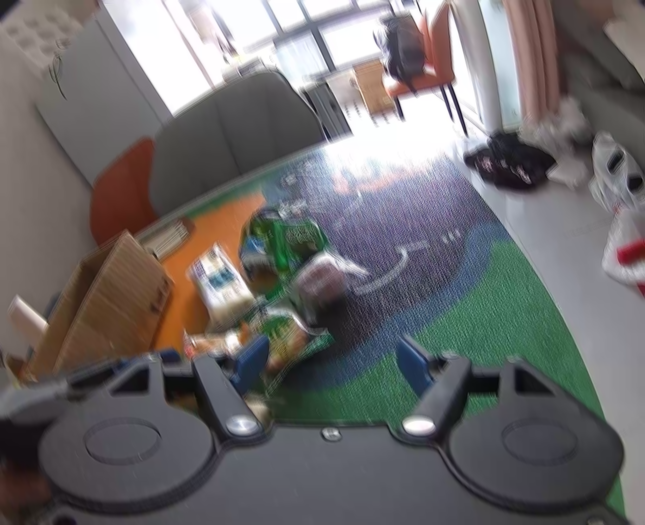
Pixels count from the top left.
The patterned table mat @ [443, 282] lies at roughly 0.222 meters from the camera.
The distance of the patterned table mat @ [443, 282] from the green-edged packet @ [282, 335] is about 0.130 meters.
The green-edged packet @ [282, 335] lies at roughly 0.221 meters from the camera.
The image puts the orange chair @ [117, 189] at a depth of 0.848 meters.
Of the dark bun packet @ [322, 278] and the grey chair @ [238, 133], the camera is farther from the grey chair.
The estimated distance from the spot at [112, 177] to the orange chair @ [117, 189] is 0.063 meters.
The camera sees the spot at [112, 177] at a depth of 0.844 meters.
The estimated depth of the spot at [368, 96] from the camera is 2.243 meters.
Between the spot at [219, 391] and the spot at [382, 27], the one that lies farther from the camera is the spot at [382, 27].
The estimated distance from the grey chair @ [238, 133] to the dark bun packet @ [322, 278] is 0.564 meters.
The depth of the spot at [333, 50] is 2.486 meters.
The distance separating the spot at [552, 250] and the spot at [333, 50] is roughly 2.755 meters.
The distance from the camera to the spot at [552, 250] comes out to 0.976 meters.
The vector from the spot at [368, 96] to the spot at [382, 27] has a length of 0.886 meters.
